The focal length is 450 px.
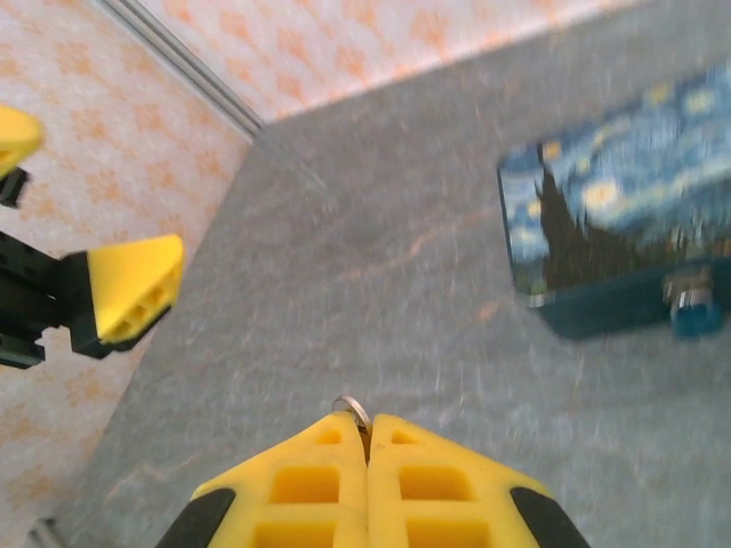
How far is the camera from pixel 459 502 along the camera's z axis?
0.201ft

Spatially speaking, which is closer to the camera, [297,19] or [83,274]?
[83,274]

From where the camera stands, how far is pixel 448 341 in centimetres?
37.3

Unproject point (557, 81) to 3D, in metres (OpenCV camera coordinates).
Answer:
(0.188, -0.189, 0.444)

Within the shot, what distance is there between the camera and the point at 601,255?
0.827 feet

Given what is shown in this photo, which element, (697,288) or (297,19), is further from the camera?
(297,19)

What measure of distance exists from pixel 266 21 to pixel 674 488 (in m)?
0.71

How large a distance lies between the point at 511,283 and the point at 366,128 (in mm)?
348

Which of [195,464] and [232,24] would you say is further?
[232,24]

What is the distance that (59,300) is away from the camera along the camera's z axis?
0.791 ft

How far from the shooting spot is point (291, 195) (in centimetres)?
64.5

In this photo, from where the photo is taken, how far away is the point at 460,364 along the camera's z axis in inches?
14.01

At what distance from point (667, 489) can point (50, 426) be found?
74.9cm

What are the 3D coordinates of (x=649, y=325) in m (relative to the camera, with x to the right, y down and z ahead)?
(0.180, 0.036, 0.286)

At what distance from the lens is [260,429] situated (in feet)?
1.49

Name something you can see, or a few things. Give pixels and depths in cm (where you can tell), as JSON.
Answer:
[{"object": "small metal ring", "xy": [350, 404]}, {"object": "tin", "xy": [617, 216], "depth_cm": 25.7}, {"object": "padlock", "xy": [689, 304], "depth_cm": 24.5}]

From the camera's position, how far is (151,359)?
25.97 inches

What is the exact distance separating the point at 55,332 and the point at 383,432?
0.73m
